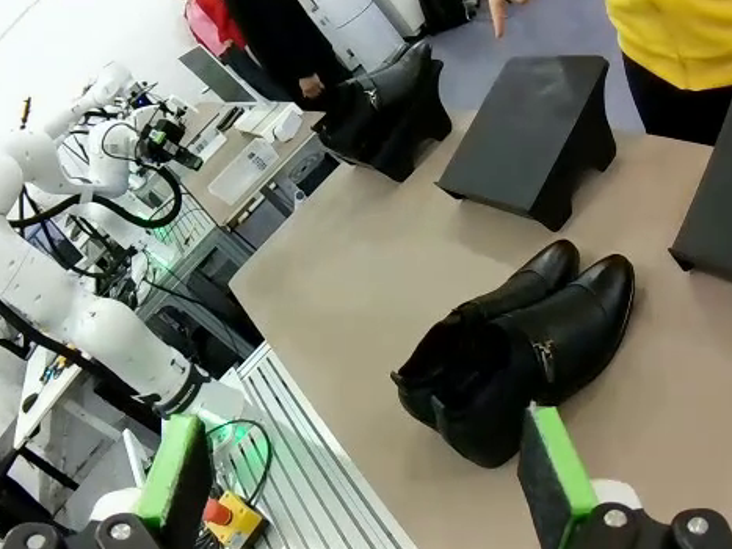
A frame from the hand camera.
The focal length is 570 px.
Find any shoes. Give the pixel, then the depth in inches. (x=518, y=352), 20.4 inches
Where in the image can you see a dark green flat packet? I can't tell, because I don't see any dark green flat packet.
